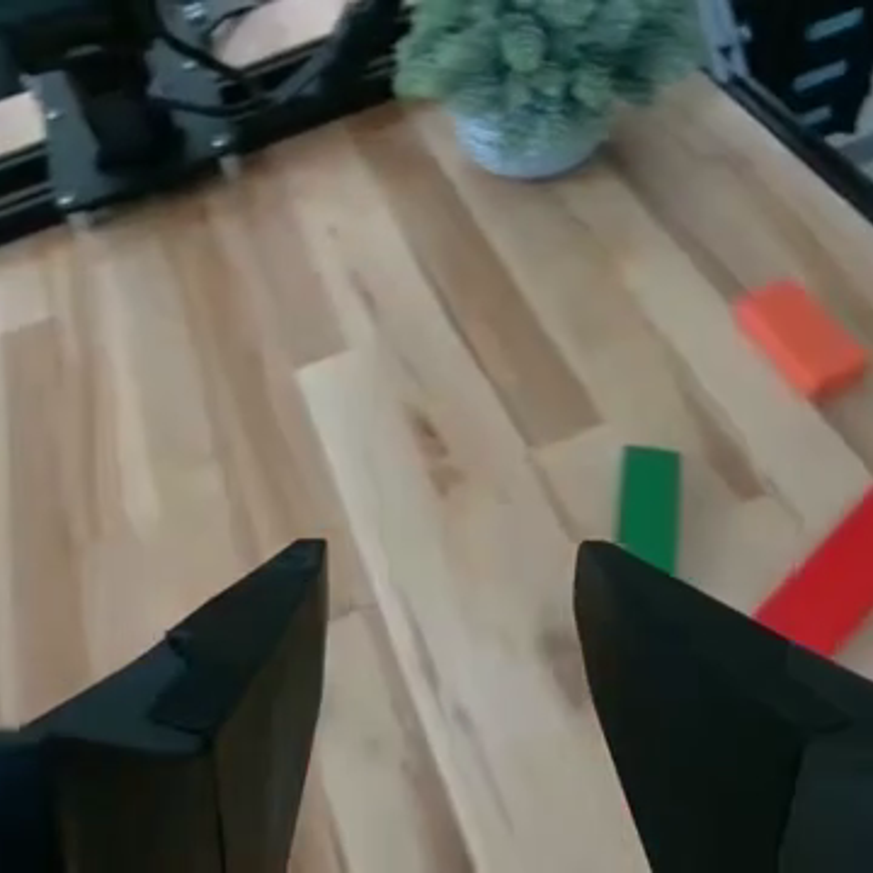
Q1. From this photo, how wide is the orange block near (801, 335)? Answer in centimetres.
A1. 3.8 centimetres

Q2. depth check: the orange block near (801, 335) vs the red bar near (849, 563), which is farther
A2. The orange block

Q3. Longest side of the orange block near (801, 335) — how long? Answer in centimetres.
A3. 6.4 centimetres

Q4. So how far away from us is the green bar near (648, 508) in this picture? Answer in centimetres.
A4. 33.0 centimetres

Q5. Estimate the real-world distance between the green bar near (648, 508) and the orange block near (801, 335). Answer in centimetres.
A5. 11.8 centimetres

